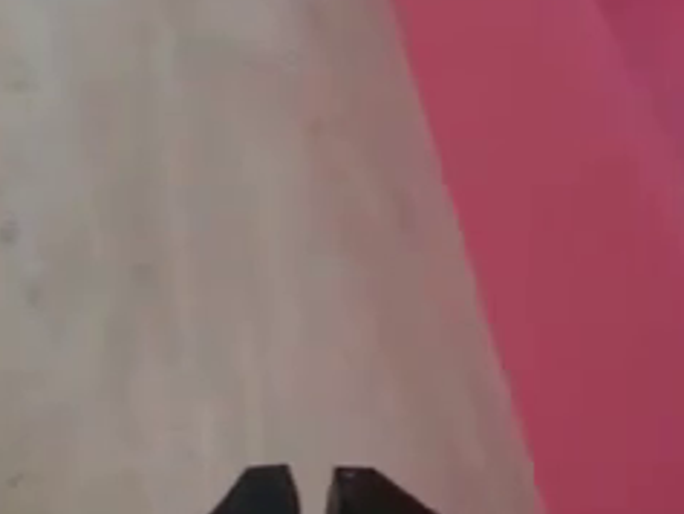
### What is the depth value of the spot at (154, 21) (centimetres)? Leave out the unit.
19.1

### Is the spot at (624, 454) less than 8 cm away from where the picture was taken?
No.

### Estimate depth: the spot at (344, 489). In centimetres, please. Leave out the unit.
9.6

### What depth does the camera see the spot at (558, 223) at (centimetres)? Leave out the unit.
17.3

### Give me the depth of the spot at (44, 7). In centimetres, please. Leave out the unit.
19.0

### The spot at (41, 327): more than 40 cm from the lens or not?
No.

